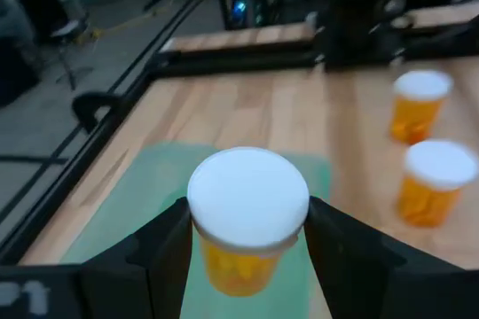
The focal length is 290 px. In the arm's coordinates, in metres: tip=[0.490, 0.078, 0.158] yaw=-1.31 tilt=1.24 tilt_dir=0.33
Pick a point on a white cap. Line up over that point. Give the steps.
White cap: at (247, 196)
Where the gripper would land: (252, 213)
Gap right in the picture ~ 0.000 m
Gap up in the picture ~ -0.001 m
Picture right, in the arm's axes = (cos(yaw), sin(yaw)) = (cos(-1.31), sin(-1.31)) = (0.258, -0.966)
Picture up, in the arm's axes = (-sin(yaw), cos(yaw)) = (0.966, 0.258)
Move = gap right * picture right + gap up * picture up = 0.000 * (0.258, -0.966) + (-0.001) * (0.966, 0.258) = (-0.001, 0.000) m
New position = tip + move = (0.490, 0.078) + (-0.001, 0.000) = (0.489, 0.078) m
Distance to move = sqrt((-0.001)**2 + 0.000**2) = 0.001 m
Lined up to begin with (within 0.02 m)? 0.001 < 0.02, so yes
